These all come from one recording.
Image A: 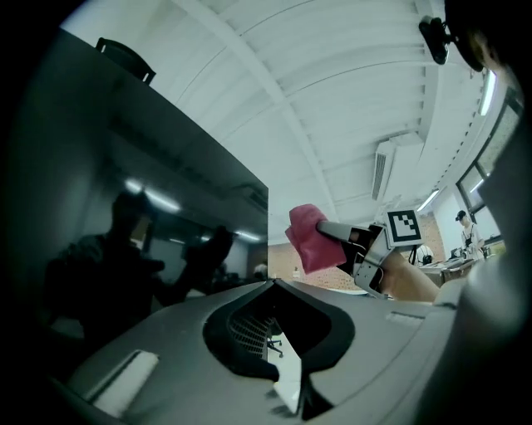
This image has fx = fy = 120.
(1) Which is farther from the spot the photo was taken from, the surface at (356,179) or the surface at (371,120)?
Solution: surface at (356,179)
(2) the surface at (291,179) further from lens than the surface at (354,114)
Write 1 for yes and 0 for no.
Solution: 1
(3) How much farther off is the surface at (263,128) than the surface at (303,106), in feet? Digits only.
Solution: 0.9
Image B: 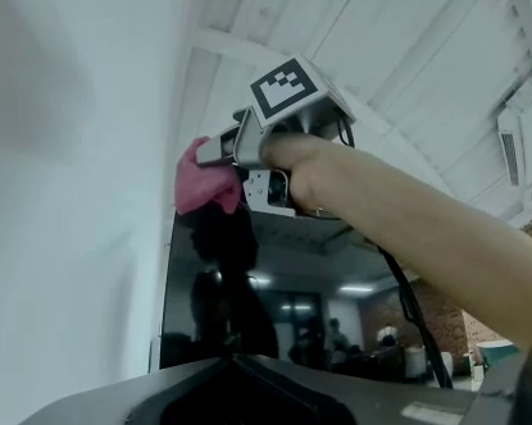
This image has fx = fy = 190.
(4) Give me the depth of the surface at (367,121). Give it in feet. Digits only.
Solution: 4.9
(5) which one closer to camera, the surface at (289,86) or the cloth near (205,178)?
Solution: surface at (289,86)
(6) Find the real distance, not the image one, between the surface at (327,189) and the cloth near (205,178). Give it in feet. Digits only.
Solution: 0.5
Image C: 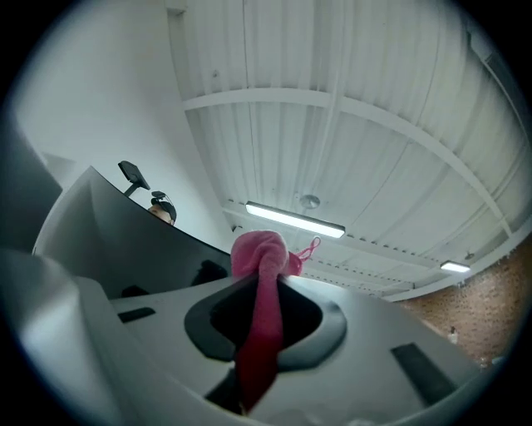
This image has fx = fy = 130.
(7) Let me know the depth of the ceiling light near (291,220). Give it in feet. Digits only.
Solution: 4.5
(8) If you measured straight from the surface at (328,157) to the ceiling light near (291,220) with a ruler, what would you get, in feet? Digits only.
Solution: 2.5
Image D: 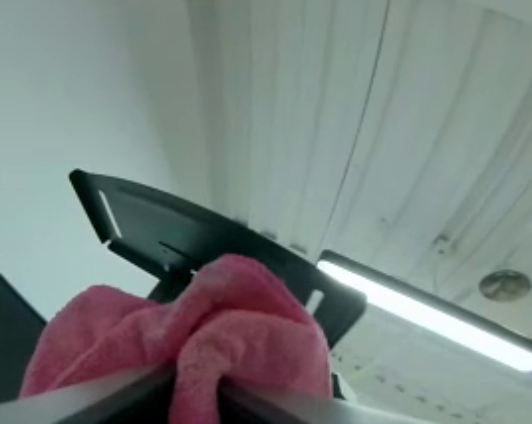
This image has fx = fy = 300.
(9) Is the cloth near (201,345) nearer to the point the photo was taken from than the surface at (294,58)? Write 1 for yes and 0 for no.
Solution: 1
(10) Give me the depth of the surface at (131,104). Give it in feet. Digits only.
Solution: 3.1
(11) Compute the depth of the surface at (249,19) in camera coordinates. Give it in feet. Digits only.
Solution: 3.7
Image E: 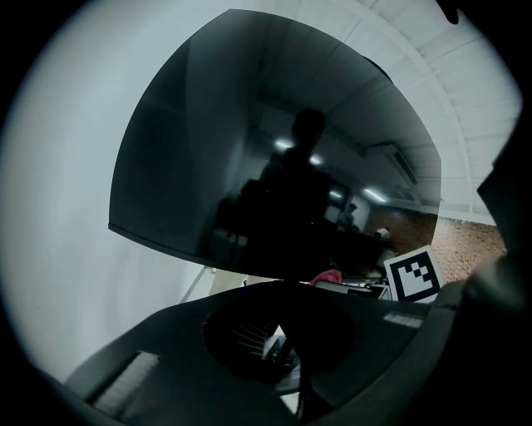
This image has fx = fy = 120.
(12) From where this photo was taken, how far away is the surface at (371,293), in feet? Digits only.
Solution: 0.4
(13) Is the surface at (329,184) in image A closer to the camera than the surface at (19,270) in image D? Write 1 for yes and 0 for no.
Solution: 0
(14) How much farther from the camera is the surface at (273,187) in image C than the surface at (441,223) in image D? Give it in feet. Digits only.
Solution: 1.0
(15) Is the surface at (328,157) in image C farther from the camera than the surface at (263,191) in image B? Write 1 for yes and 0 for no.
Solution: 1
